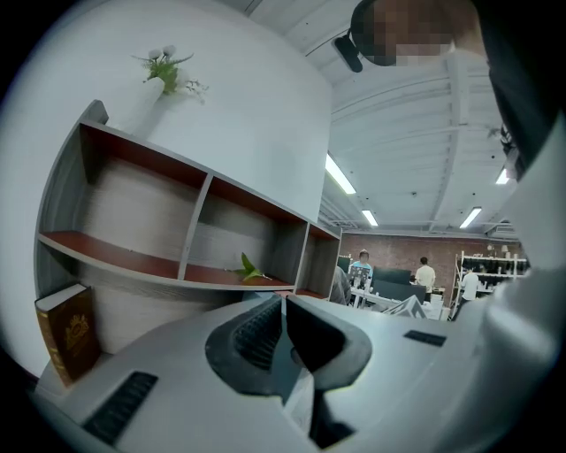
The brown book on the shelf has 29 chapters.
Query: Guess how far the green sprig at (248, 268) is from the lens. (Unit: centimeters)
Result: approximately 36.3 centimeters
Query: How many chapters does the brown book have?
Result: The brown book has 29 chapters.
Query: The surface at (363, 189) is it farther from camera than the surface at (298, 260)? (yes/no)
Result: yes
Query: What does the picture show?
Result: A gripper points toward a grey and reddish-brown shelf holding a thick book, a green leafy piece and a vase of flowers, with people in a workspace behind.
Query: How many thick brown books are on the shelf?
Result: There is one thick brown book.
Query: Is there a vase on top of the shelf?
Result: Yes, a white one.
